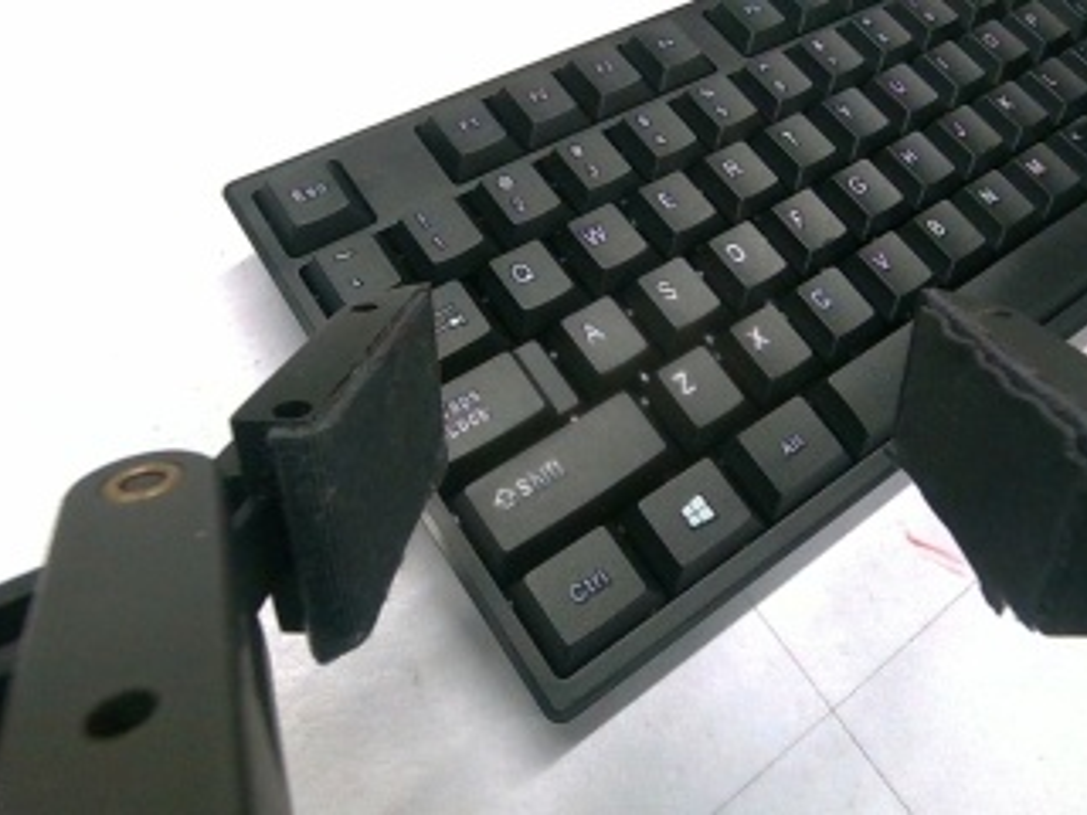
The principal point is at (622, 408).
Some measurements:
Hey, could you tell me where the key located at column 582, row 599 sits relative to the gripper camera? Give me x, y, z in m, with the axes defined as x right, y down, z forward.
(-0.007, 0.032, 0.124)
